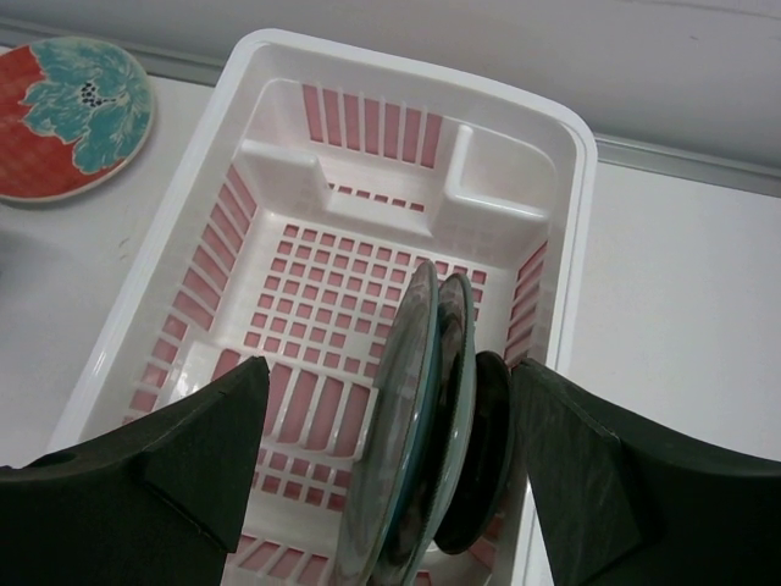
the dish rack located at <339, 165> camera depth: 52 centimetres.
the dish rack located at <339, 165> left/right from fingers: 6 centimetres left.
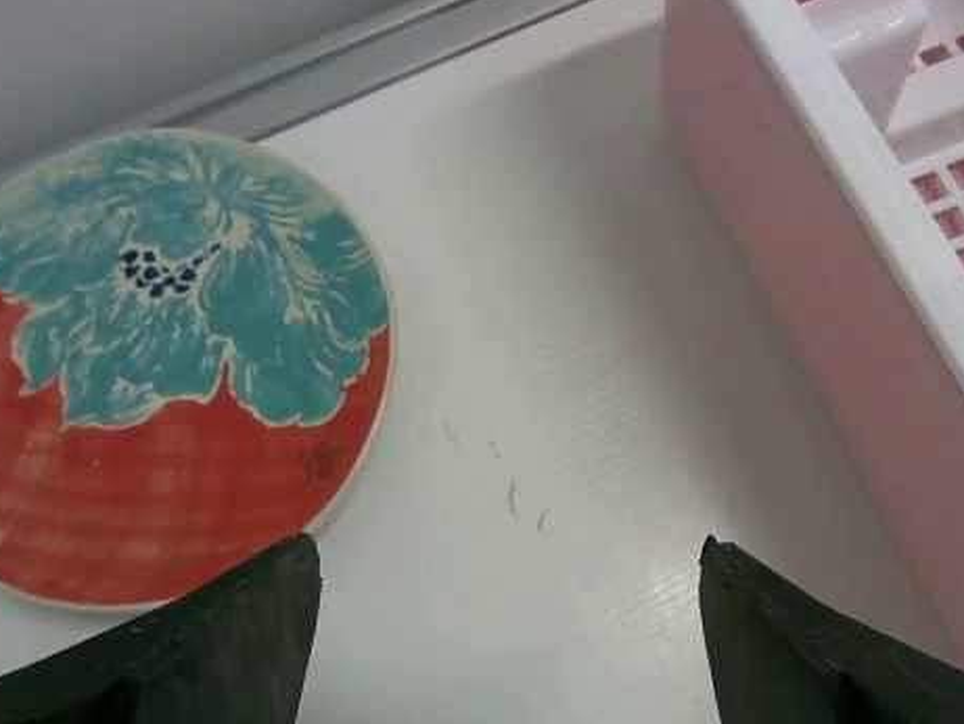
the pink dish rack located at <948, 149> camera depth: 38 centimetres.
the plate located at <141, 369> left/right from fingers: 17 centimetres left.
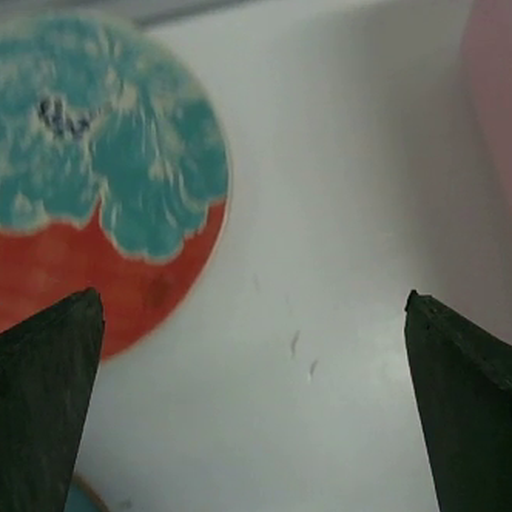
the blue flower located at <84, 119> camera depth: 36 centimetres.
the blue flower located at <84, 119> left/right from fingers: 11 centimetres left.
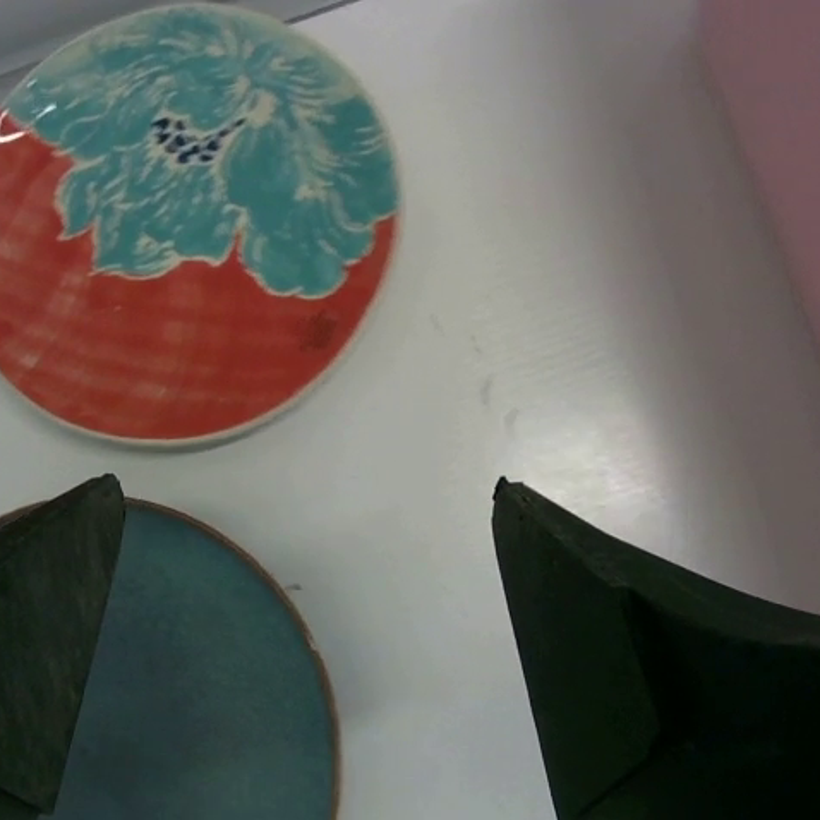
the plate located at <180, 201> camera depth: 33 centimetres.
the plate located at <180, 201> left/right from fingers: 7 centimetres left.
